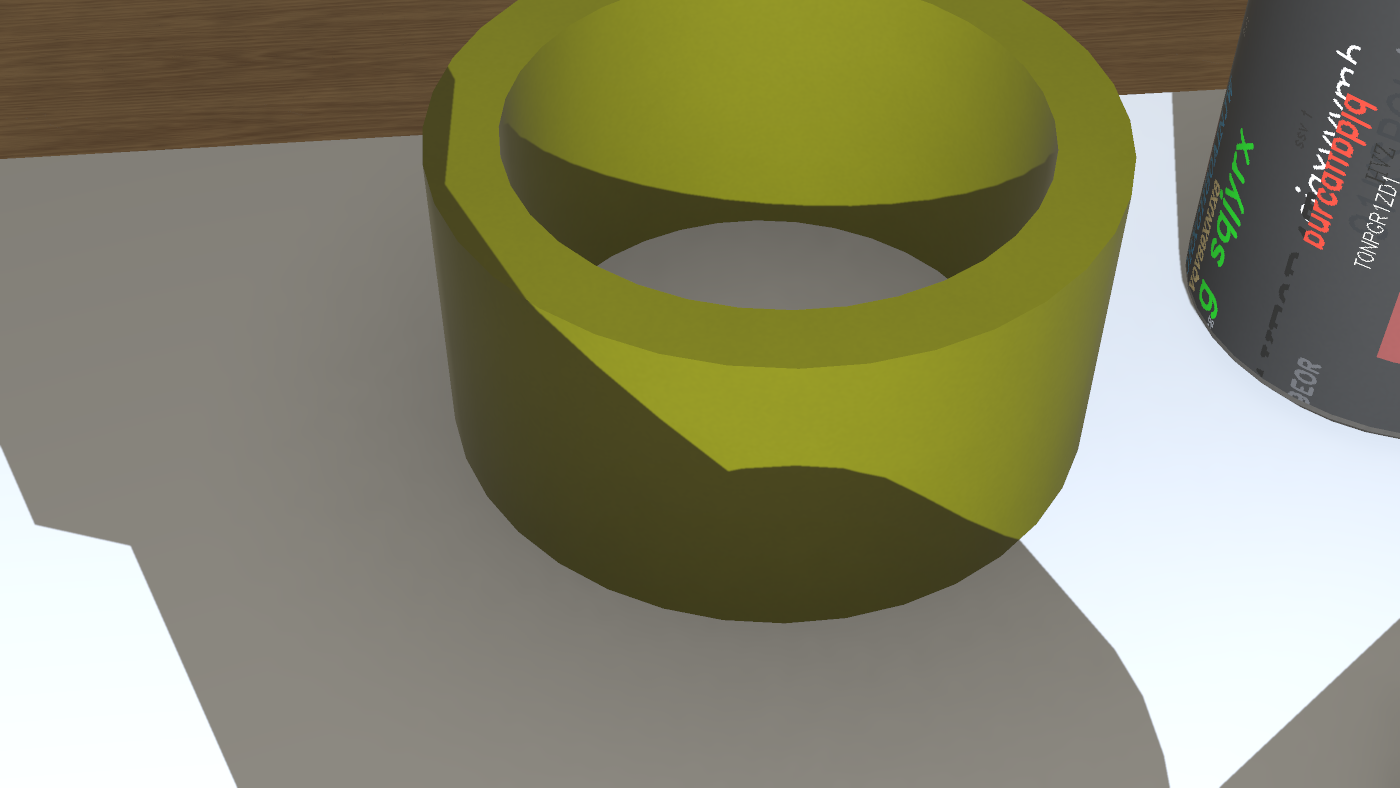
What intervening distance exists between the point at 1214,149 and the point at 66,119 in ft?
4.306

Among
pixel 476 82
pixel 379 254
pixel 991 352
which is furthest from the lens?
pixel 379 254

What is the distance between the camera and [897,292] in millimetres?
301

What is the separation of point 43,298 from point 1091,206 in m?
0.168

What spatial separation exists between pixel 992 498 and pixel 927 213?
0.217 feet

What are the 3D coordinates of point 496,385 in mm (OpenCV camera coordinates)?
(-27, -1, 246)

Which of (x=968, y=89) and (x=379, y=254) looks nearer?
(x=968, y=89)

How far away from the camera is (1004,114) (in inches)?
10.73

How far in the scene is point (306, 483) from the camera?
271mm

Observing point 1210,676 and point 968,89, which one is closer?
point 1210,676

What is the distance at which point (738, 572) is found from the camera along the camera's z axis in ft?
0.807

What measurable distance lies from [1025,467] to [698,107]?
0.084 meters

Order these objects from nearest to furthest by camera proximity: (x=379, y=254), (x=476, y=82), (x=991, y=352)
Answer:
(x=991, y=352) → (x=476, y=82) → (x=379, y=254)

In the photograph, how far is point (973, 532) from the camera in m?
0.252

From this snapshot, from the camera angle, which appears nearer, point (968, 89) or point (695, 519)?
point (695, 519)

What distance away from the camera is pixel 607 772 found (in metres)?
0.236

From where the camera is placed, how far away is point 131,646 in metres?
0.250

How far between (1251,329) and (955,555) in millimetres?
62

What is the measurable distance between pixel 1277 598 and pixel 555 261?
110 mm

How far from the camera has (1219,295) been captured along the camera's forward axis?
0.928ft

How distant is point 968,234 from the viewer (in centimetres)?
29.4

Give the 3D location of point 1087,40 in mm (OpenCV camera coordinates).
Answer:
(320, -292, 1532)

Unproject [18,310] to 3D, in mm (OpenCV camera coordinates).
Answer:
(-109, -13, 298)
